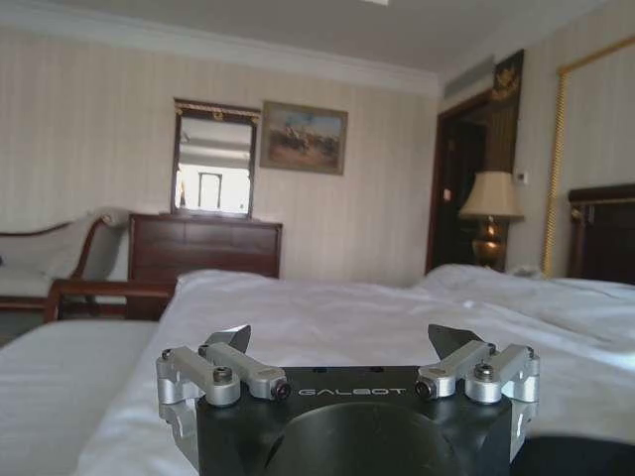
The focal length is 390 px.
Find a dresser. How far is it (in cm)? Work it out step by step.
Position in the image: (171, 245)
Edges: (129, 247), (280, 251)
Size in the image = √((280 - 129)² + (251 - 247)²) = 151 px
Real size ≈ 114.0 cm
Depth = focal length × real size / size in the image = 390 × 114.0 / 151 = 294.4 cm
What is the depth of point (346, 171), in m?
3.791
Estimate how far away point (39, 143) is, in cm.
316.4
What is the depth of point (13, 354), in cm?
106.9
